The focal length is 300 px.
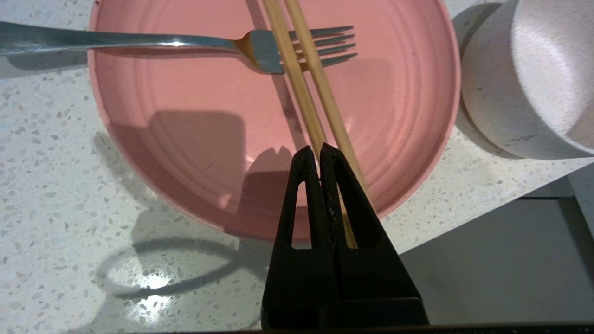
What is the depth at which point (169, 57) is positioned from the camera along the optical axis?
0.575ft

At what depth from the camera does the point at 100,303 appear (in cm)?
17.1

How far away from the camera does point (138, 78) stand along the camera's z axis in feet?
0.552

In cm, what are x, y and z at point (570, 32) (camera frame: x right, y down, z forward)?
(18.0, -9.1, 19.7)

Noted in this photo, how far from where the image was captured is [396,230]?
7.65 inches

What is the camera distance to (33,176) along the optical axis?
17.2 centimetres

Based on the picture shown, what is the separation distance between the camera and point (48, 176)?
174 mm

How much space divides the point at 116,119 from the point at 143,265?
0.281 ft

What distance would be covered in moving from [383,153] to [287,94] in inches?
2.69

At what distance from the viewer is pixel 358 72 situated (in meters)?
0.190

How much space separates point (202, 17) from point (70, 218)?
14.1 cm

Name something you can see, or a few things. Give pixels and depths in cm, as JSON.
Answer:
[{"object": "pink plate", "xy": [186, 139], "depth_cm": 17.2}, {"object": "fork", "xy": [260, 47], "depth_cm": 17.8}]

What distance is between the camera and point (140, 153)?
0.154 metres

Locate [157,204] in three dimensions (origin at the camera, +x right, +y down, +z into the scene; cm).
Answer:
(-8.5, 2.0, 18.3)

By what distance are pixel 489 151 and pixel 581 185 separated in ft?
0.366
